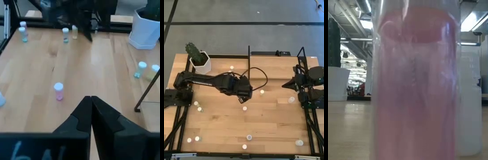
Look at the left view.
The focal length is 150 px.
the pink-capped bottle at (58, 90) L-R distance from jaws = Left by 63 millimetres
tool tip to the pink-capped bottle at (58, 90) along axis = 286 millimetres
